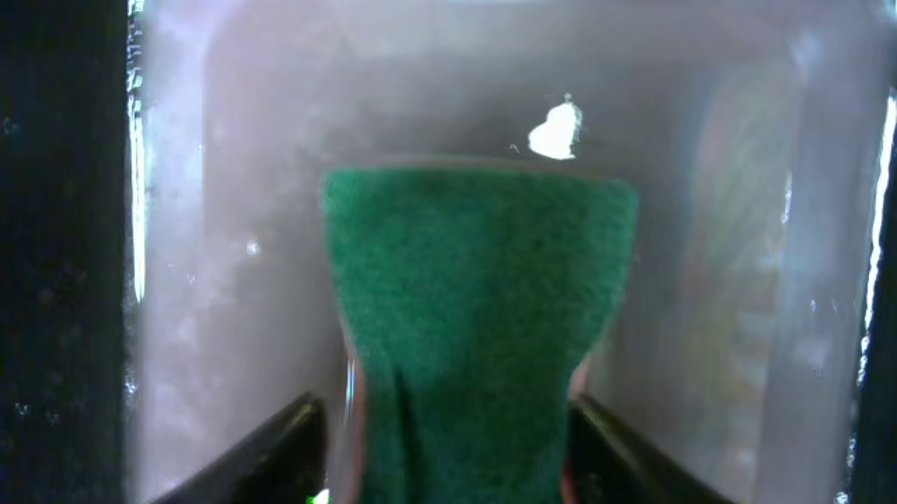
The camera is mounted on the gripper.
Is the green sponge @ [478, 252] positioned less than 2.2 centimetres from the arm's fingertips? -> No.
